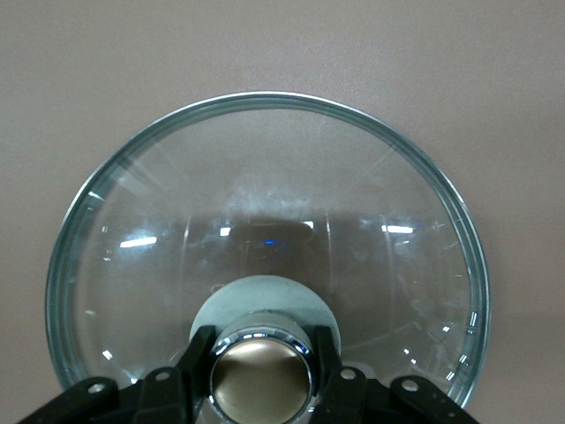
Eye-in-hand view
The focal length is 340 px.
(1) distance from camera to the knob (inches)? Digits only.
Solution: 5.1
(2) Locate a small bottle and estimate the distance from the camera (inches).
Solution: Small bottle not visible.
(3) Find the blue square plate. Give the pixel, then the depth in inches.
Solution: No blue square plate in view.
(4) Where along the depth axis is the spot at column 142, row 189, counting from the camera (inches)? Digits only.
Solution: 7.3
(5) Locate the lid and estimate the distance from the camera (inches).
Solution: column 265, row 194, 7.3 inches
